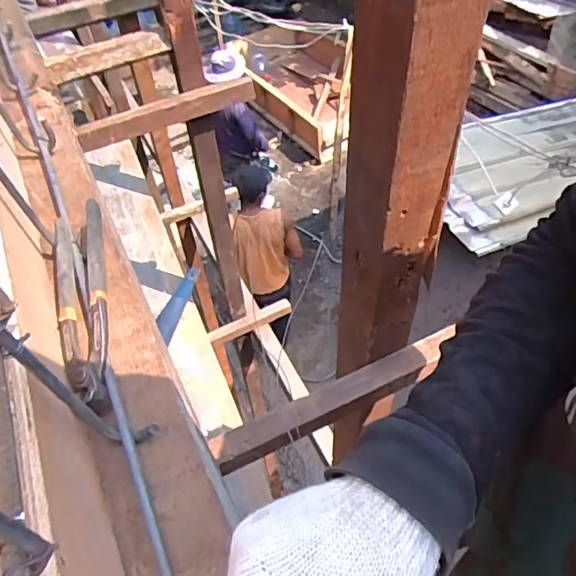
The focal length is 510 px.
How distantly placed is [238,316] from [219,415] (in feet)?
1.063

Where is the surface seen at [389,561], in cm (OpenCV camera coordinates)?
(4.2, 11.4, 21.2)

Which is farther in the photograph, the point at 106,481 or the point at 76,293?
the point at 76,293

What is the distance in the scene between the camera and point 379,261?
0.448 metres

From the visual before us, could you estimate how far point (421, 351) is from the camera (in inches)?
22.82

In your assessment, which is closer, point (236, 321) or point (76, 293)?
point (76, 293)

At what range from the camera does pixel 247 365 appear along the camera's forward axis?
6.084ft

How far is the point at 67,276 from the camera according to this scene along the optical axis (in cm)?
47.2

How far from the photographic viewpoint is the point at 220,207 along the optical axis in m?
1.232

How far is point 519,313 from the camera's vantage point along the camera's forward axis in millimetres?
299

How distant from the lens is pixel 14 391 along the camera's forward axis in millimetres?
326

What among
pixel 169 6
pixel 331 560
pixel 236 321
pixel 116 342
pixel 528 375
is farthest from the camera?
pixel 236 321

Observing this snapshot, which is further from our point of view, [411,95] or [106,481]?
[106,481]

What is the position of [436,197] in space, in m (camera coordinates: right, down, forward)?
(0.119, -0.072, 0.405)

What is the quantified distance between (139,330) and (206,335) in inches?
41.95

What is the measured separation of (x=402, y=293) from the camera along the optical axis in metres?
0.491

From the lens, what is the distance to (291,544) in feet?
0.711

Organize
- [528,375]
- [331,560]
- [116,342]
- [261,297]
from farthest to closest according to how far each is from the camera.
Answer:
[261,297]
[116,342]
[528,375]
[331,560]

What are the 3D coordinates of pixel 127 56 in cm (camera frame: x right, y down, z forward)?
(-28.3, -40.9, 89.7)

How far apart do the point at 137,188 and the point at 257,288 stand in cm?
110.0

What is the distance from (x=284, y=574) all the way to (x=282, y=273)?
2.680 metres

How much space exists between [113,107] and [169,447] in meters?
2.249

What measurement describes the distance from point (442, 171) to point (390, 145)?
0.053 metres
